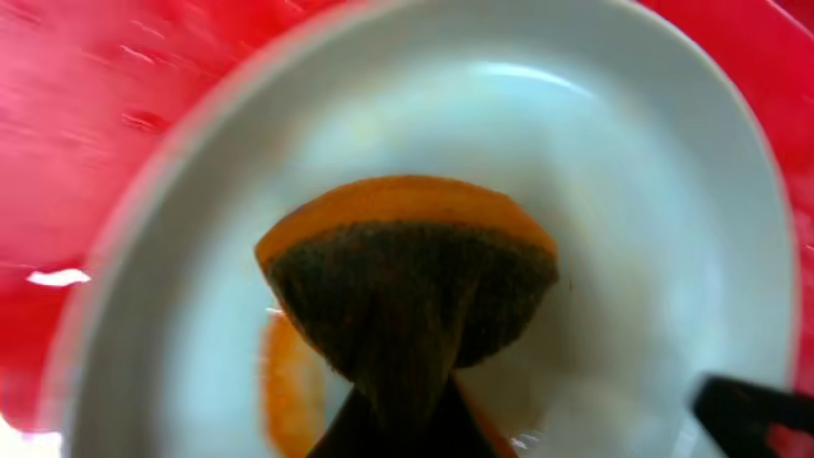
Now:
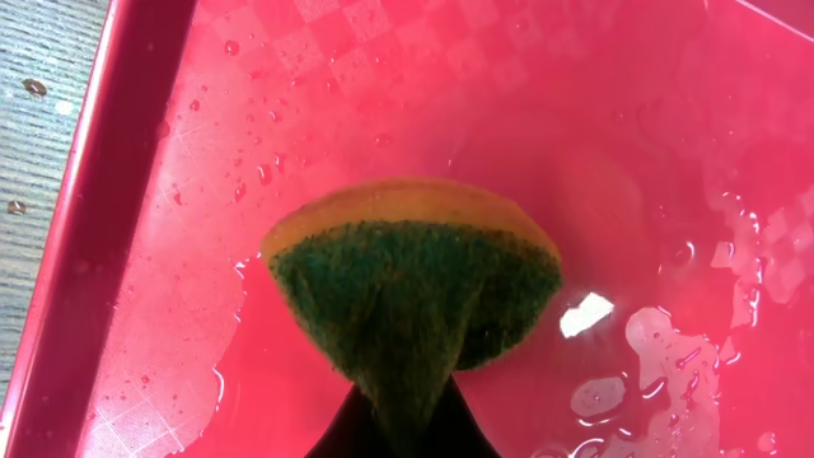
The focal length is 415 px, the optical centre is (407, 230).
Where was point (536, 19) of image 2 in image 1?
out of view
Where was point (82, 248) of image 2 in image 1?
out of view
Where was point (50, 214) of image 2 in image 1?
out of view
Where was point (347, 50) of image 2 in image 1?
out of view
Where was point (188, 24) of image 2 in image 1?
out of view
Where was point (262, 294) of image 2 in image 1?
out of view
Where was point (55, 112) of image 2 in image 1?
out of view
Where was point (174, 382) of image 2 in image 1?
out of view
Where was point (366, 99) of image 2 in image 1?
[119, 55]
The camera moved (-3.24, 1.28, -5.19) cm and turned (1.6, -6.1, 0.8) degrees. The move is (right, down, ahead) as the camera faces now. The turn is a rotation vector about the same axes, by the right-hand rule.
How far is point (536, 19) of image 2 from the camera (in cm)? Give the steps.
Match in image 1: out of view, so can't triangulate
Depth by eye ~ 14.6 cm
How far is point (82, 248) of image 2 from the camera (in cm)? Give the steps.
Match in image 1: out of view, so can't triangulate
Depth by eye ~ 10.8 cm
